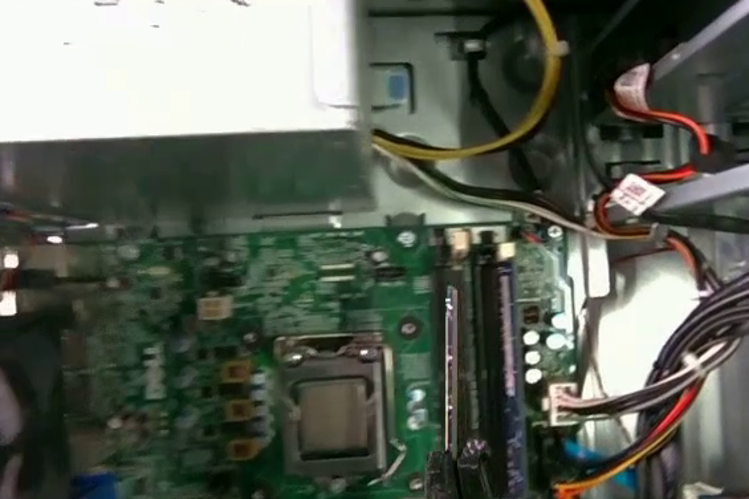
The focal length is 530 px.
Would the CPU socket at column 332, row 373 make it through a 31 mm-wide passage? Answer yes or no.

no

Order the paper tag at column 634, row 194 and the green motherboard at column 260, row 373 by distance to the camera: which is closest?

the paper tag

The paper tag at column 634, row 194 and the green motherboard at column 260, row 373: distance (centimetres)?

17.9 cm

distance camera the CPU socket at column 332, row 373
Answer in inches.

9.7 in

